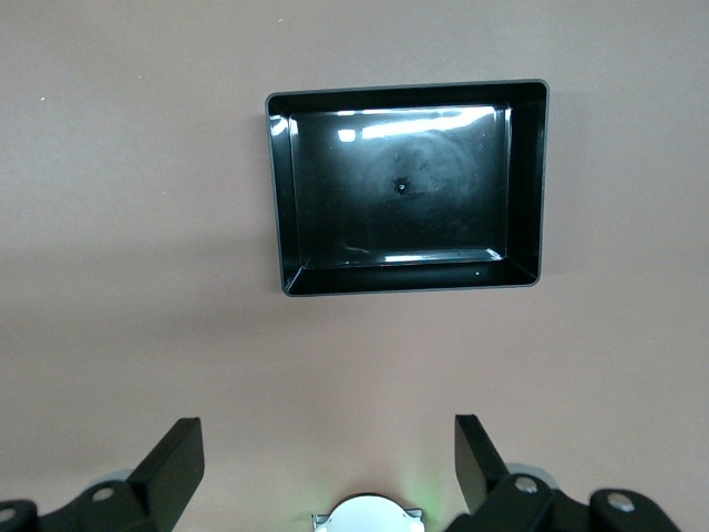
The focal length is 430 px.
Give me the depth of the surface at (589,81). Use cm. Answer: 56.8 centimeters
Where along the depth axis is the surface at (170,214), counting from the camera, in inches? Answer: 24.5 inches
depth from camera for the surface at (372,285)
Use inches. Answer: 22.8 inches
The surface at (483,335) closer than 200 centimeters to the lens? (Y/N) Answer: Y
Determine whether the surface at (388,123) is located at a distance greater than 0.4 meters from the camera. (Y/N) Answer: Y
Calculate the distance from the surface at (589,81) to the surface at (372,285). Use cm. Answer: 39.8 centimeters
